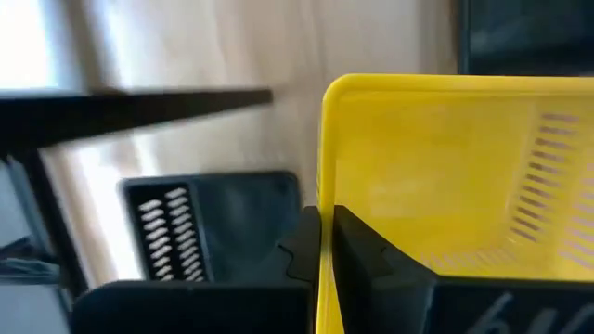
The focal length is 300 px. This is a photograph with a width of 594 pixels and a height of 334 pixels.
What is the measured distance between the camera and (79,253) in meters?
0.279

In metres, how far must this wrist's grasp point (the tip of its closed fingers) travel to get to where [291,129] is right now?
0.107

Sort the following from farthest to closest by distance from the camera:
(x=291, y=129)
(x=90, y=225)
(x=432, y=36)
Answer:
(x=90, y=225) → (x=291, y=129) → (x=432, y=36)

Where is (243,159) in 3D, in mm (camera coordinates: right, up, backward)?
(-40, 8, -218)

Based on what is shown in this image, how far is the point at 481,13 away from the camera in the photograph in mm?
166

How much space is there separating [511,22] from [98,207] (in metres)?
0.327

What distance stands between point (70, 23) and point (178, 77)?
0.097m

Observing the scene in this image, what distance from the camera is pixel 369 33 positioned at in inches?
7.12

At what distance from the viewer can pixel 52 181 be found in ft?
0.871

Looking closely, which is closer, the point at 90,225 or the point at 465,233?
the point at 465,233

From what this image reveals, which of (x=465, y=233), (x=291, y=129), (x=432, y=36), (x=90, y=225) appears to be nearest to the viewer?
(x=465, y=233)

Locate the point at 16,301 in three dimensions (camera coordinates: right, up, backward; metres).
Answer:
(-0.284, -0.132, -0.300)

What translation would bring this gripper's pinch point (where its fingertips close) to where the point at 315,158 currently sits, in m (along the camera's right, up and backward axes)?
(0.001, 0.027, -0.097)

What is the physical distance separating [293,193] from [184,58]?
122 mm

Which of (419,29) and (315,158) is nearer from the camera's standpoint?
(419,29)

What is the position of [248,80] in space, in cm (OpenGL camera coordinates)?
(-3.4, 6.1, -20.4)

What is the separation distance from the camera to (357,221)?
0.297ft

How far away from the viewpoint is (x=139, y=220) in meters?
0.193

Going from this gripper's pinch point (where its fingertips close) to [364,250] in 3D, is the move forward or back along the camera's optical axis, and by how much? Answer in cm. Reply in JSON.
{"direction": "back", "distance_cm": 3.9}

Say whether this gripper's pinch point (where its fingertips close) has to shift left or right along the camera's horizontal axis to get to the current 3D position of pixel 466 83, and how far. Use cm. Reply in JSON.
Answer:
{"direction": "right", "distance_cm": 3.8}

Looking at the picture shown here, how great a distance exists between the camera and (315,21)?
18.6 cm

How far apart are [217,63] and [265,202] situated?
0.339 feet

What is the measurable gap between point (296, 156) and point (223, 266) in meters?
0.111

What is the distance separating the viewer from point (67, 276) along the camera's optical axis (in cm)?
27.6

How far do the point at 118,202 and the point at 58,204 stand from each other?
6.7 centimetres

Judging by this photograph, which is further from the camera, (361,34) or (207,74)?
(207,74)

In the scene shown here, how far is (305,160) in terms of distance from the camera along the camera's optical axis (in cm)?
20.9
